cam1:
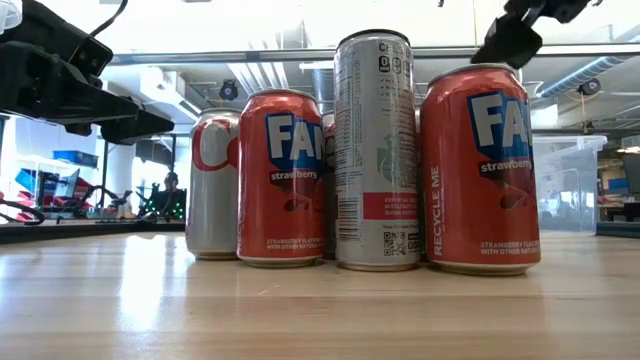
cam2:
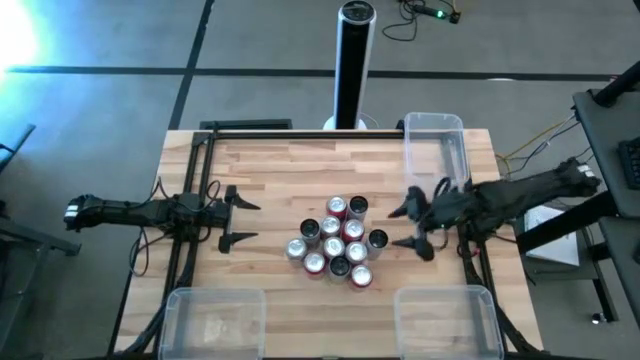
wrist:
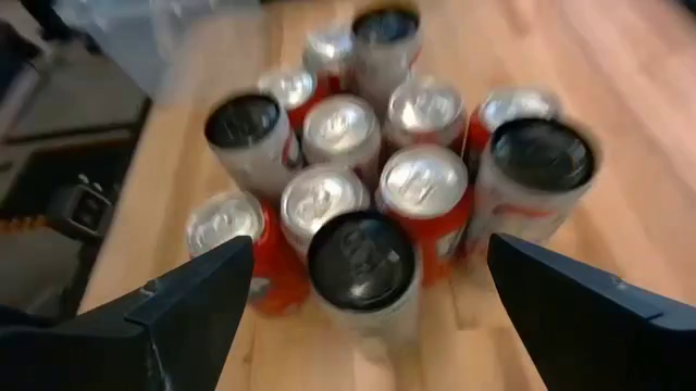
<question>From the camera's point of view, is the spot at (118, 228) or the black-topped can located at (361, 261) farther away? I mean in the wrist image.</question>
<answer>spot at (118, 228)</answer>
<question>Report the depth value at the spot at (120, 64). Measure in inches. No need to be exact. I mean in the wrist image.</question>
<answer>18</answer>
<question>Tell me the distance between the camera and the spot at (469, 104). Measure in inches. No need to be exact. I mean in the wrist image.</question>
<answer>17</answer>
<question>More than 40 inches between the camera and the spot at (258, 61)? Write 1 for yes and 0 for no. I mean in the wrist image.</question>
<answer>0</answer>
